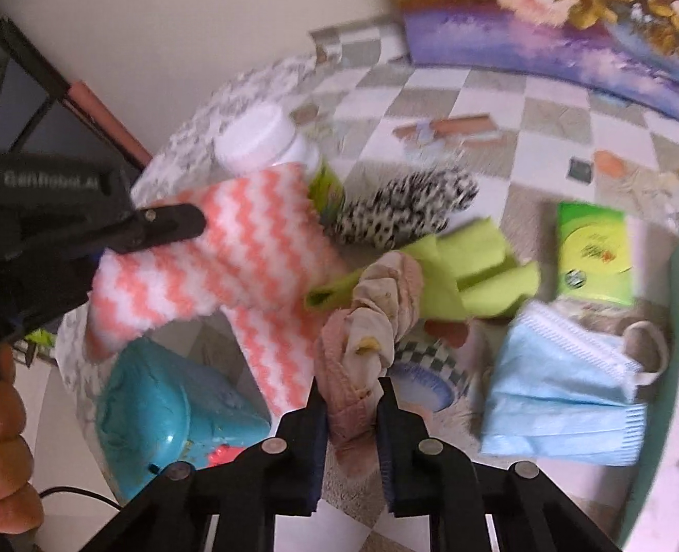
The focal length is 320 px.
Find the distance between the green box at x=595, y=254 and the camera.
13.4 centimeters or so.
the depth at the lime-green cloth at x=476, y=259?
About 17.6 centimeters.
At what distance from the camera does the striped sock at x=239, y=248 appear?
The striped sock at x=239, y=248 sits about 15.2 centimeters away.
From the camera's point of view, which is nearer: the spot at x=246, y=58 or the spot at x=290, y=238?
The spot at x=290, y=238 is in front.
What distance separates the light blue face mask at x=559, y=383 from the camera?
11.6 centimeters from the camera.
